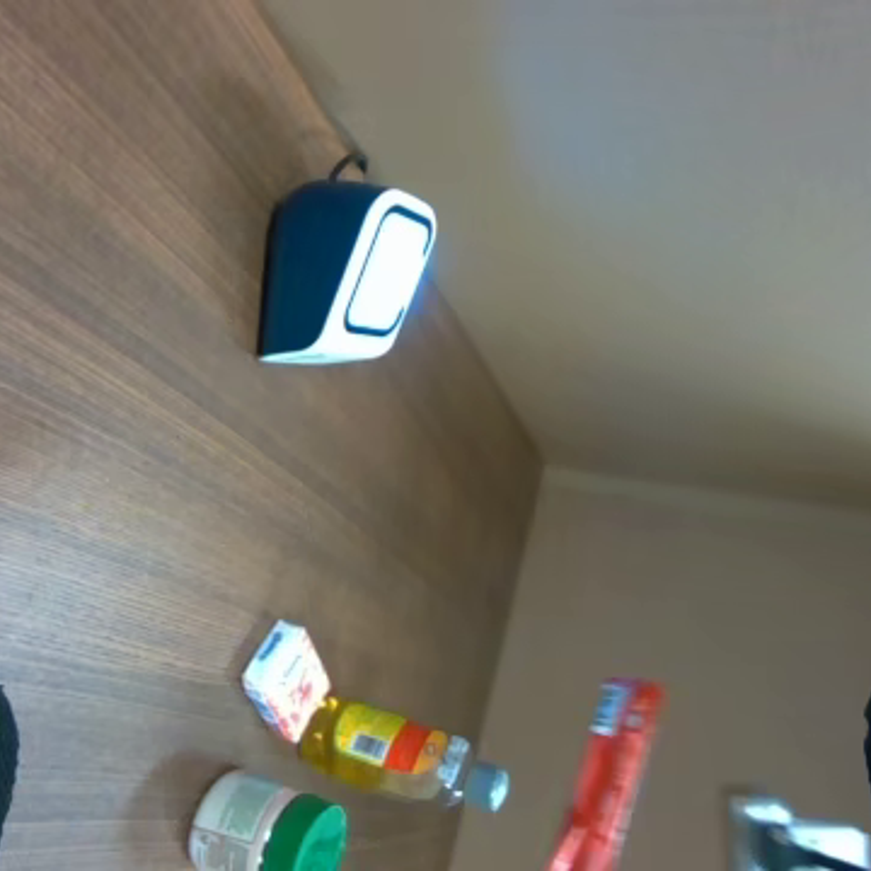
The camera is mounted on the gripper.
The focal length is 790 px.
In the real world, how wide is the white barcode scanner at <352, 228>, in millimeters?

Around 102 millimeters across.

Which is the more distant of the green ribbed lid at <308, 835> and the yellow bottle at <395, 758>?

The yellow bottle is the farther one.

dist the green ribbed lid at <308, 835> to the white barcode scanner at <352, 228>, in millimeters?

It's about 374 millimeters.

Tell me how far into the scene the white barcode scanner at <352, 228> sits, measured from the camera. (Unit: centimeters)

It's about 46.3 centimeters away.

